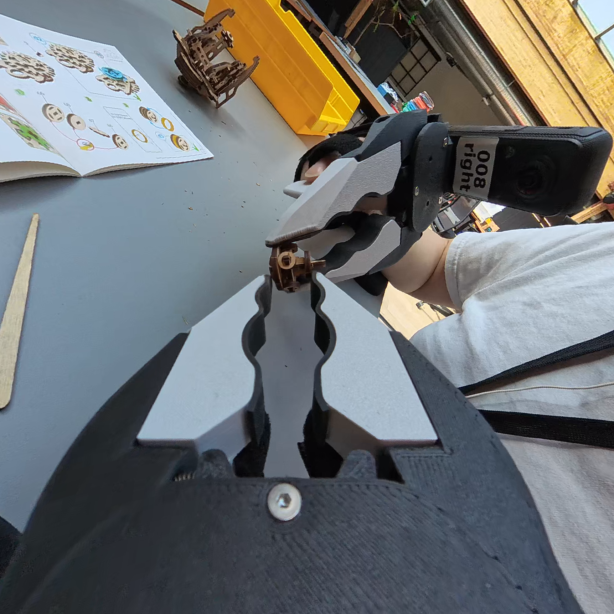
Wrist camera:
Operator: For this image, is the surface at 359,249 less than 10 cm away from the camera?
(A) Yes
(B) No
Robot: (B) No
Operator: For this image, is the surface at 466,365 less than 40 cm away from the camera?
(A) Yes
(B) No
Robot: (A) Yes
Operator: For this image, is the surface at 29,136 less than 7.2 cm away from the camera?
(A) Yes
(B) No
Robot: (B) No
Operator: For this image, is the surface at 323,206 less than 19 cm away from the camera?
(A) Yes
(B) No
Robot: (A) Yes
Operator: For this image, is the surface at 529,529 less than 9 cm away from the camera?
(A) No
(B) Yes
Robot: (B) Yes
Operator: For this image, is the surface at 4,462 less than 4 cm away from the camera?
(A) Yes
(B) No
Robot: (B) No
